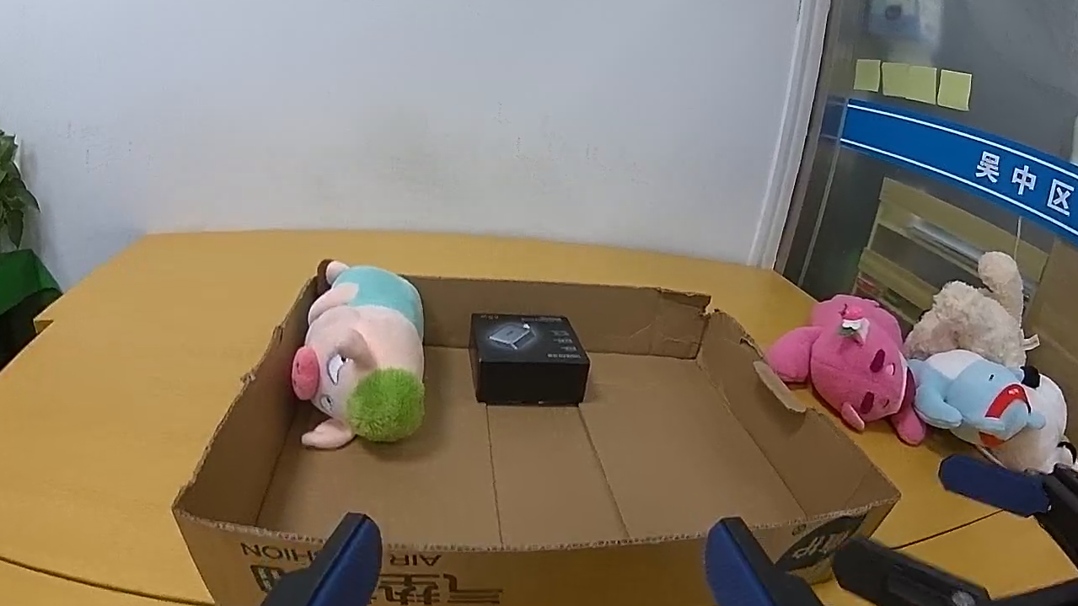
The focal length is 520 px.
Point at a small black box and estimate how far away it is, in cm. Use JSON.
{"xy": [531, 358], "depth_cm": 45.3}
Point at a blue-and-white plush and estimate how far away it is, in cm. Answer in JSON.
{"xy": [986, 406], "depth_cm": 42.9}
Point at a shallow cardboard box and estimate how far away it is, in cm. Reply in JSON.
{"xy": [455, 575], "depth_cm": 23.2}
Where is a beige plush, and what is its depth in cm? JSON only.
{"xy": [969, 313], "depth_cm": 49.6}
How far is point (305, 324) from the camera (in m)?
0.422
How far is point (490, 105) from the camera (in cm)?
82.8
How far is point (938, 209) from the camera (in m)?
0.700
